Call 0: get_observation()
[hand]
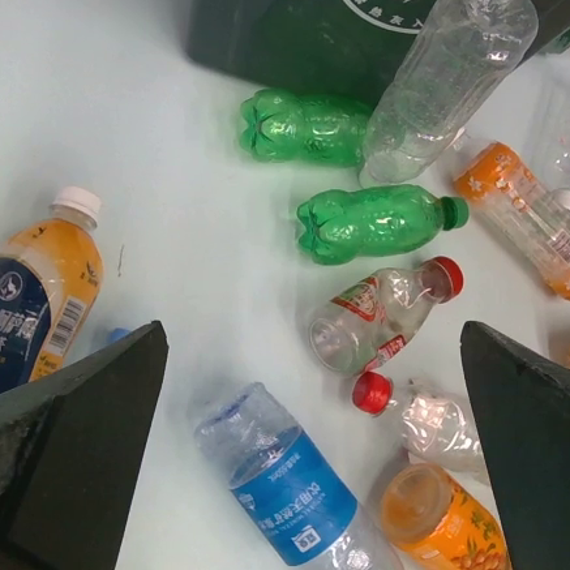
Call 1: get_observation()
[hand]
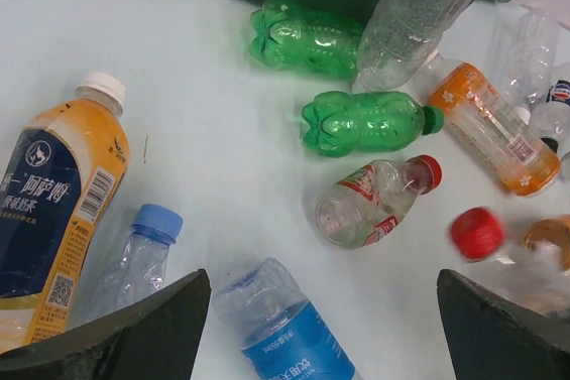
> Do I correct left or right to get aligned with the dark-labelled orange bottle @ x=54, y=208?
left
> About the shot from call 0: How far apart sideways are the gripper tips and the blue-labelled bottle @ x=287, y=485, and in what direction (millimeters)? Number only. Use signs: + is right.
-17
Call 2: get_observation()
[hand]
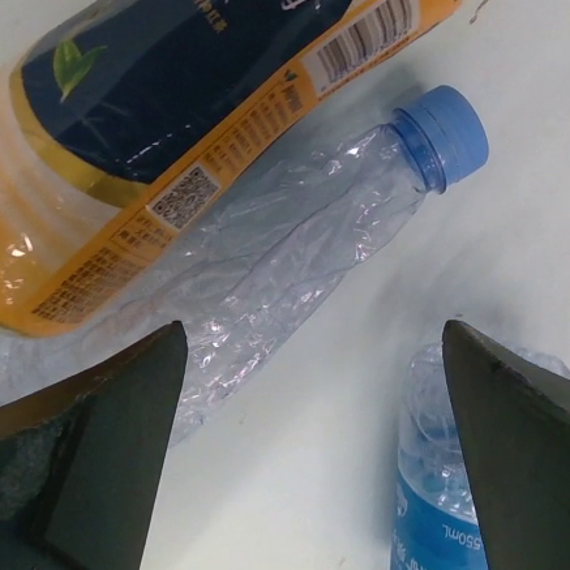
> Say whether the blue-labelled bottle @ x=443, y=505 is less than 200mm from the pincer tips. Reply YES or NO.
YES.
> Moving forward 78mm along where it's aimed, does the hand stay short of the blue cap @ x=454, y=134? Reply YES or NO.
NO.
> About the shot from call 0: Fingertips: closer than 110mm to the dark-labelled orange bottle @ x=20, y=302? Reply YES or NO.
NO.
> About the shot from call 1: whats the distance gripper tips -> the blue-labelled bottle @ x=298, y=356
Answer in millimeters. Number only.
141
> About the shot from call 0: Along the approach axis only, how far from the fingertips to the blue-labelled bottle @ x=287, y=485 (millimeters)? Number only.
19
